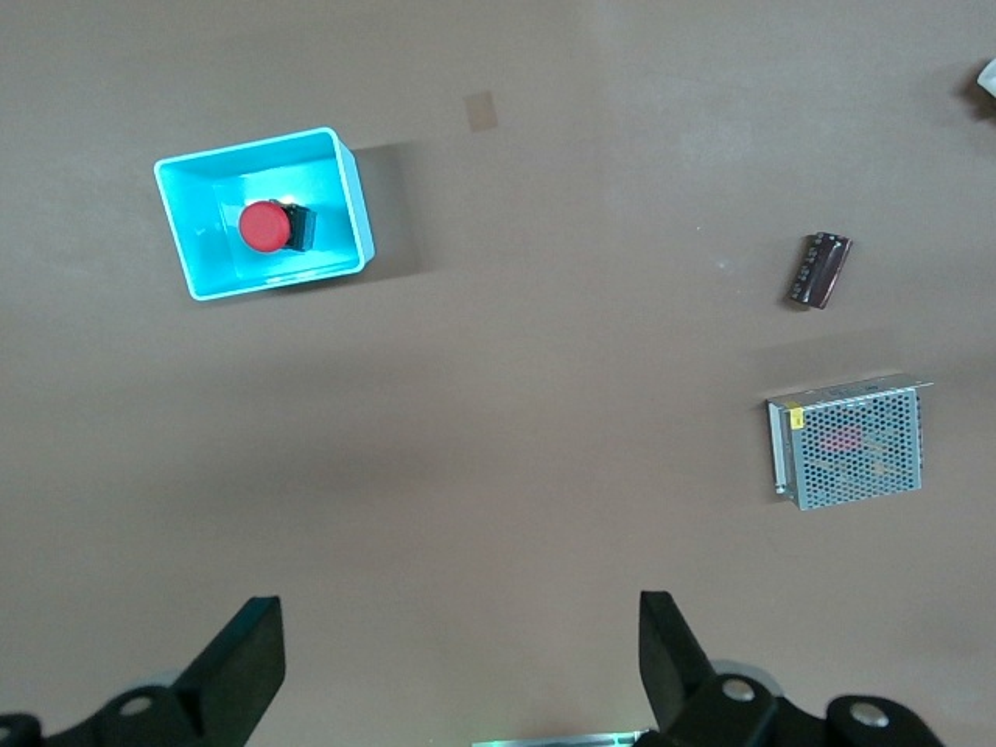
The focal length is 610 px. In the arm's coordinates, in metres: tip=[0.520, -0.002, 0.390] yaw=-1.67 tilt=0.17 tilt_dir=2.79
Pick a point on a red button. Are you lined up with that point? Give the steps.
Red button: pixel (265, 224)
Going straight down, the gripper lands at: (509, 339)
Error right in the image ~ -0.180 m
Error up in the image ~ 0.106 m
Image right, in the arm's axes = (cos(yaw), sin(yaw)) = (cos(-1.67), sin(-1.67)) = (-0.099, -0.995)
Image up, in the arm's axes = (-sin(yaw), cos(yaw)) = (0.995, -0.099)
Move = error right * image right + error up * image up = -0.180 * (-0.099, -0.995) + 0.106 * (0.995, -0.099) = (0.123, 0.169) m
Target = tip + move = (0.520, -0.002) + (0.123, 0.169) = (0.643, 0.167) m
Distance to move = sqrt(0.123**2 + 0.169**2) = 0.209 m
Lined up (within 0.02 m)? 0.209 >= 0.02, so no
